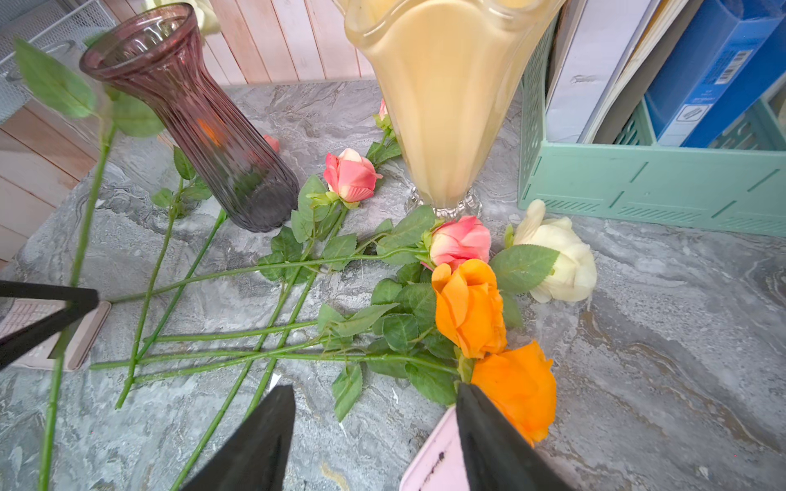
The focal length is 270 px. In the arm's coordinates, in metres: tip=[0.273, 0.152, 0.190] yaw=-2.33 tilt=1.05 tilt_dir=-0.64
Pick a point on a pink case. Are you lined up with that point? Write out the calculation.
Pink case: pixel (435, 473)
Spot straight below the gripper: (422, 419)
Gap right in the image ≈ 0.010 m
Gap up in the image ≈ -0.032 m
Image right, in the arm's axes = (cos(yaw), sin(yaw)) = (cos(-2.33), sin(-2.33)) = (-0.688, -0.725)
Image up, in the arm's axes = (-sin(yaw), cos(yaw)) = (0.725, -0.688)
Move = gap right · image right + gap up · image up = 0.010 · (-0.688, -0.725) + (-0.032) · (0.725, -0.688) = (-0.030, 0.015) m
Target = tip + move = (0.273, 0.152) + (-0.030, 0.015) = (0.243, 0.167) m
Length of the move = √((-0.030)² + 0.015²) = 0.034 m
Lined up (within 0.02 m)? 0.034 ≥ 0.02, so no
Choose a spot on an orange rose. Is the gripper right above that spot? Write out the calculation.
Orange rose: pixel (470, 323)
Spot straight below the gripper: (422, 419)
Gap right in the image ≈ 0.048 m
Gap up in the image ≈ 0.059 m
Image right, in the arm's axes = (cos(yaw), sin(yaw)) = (cos(-2.33), sin(-2.33)) = (-0.688, -0.725)
Image up, in the arm's axes = (-sin(yaw), cos(yaw)) = (0.725, -0.688)
Move = gap right · image right + gap up · image up = 0.048 · (-0.688, -0.725) + 0.059 · (0.725, -0.688) = (0.010, -0.075) m
Target = tip + move = (0.273, 0.152) + (0.010, -0.075) = (0.283, 0.077) m
Length of the move = √(0.010² + (-0.075)²) = 0.076 m
Lined up (within 0.02 m)? 0.076 ≥ 0.02, so no
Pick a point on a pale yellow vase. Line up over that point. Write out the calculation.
Pale yellow vase: pixel (448, 52)
Spot straight below the gripper: (422, 419)
Gap right in the image ≈ 0.044 m
Gap up in the image ≈ 0.149 m
Image right, in the arm's axes = (cos(yaw), sin(yaw)) = (cos(-2.33), sin(-2.33)) = (-0.688, -0.725)
Image up, in the arm's axes = (-sin(yaw), cos(yaw)) = (0.725, -0.688)
Move = gap right · image right + gap up · image up = 0.044 · (-0.688, -0.725) + 0.149 · (0.725, -0.688) = (0.078, -0.134) m
Target = tip + move = (0.273, 0.152) + (0.078, -0.134) = (0.351, 0.018) m
Length of the move = √(0.078² + (-0.134)²) = 0.155 m
Lined up already (within 0.02 m)? 0.155 ≥ 0.02, so no
